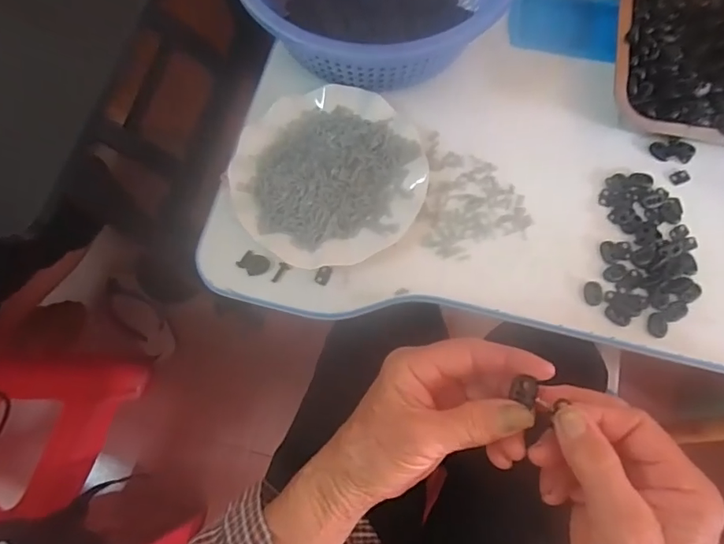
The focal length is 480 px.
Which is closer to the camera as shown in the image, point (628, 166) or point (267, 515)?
point (267, 515)

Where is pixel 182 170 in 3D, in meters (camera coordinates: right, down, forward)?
(-0.264, -0.149, 0.702)

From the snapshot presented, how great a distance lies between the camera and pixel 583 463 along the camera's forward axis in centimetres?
25.1

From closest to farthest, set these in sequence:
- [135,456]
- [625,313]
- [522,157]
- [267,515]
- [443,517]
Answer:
[267,515] → [625,313] → [522,157] → [443,517] → [135,456]

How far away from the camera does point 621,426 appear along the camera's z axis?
26.8cm

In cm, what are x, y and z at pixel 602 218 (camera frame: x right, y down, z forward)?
(23.0, -5.1, 46.4)

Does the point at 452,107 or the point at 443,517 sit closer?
the point at 452,107

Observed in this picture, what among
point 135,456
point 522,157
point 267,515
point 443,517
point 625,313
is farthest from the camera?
point 135,456

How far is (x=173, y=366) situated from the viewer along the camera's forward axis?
106.6 cm

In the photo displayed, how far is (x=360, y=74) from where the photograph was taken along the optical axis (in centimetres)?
45.3

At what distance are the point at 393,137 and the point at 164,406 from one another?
867 mm

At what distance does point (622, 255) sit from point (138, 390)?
3.125ft

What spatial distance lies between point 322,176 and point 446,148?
0.444 ft

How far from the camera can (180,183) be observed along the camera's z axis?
71.0 centimetres

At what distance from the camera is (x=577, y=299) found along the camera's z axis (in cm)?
44.4

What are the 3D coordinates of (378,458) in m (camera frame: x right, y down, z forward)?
(0.009, 0.106, 0.280)

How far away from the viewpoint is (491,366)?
0.29m

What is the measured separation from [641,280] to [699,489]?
0.24 metres

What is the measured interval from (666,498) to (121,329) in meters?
1.06

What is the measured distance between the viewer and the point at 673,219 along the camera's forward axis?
17.95 inches

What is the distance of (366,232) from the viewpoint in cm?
45.1

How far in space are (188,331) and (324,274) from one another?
27.65 inches

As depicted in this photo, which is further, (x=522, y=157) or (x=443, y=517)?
(x=443, y=517)
